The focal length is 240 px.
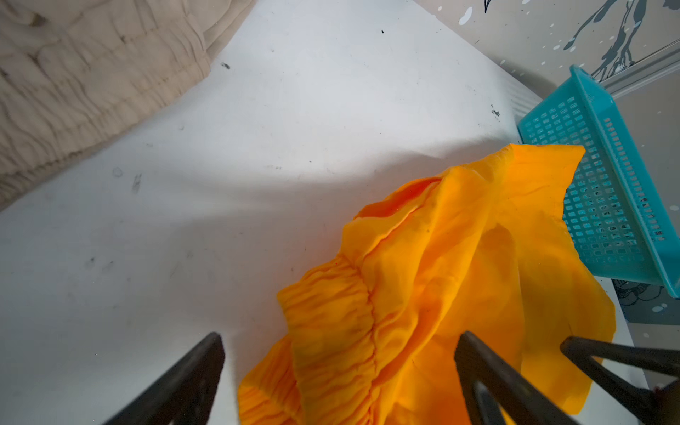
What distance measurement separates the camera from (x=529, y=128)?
0.453m

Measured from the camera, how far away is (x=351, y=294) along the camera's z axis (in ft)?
0.387

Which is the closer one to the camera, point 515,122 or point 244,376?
point 244,376

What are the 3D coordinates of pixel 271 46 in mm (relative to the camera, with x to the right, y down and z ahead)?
(-61, -137, 219)

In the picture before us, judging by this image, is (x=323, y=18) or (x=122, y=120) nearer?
(x=122, y=120)

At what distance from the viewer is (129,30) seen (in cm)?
10.9

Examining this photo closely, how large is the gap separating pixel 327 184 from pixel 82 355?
0.169 metres

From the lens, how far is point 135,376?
0.396ft

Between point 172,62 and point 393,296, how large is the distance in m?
0.157

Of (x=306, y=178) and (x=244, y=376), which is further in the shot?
(x=306, y=178)

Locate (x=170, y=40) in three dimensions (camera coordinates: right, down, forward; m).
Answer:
(-0.084, -0.078, 0.119)

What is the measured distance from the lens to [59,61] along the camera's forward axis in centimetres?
10.8

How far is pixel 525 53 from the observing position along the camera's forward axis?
1.712 ft

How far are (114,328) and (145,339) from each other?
0.015 meters

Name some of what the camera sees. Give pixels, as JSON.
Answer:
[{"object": "teal mesh basket", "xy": [603, 205]}]

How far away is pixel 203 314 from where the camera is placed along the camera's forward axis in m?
0.141

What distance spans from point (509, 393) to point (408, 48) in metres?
0.388

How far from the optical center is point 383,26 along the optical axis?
32.7 centimetres
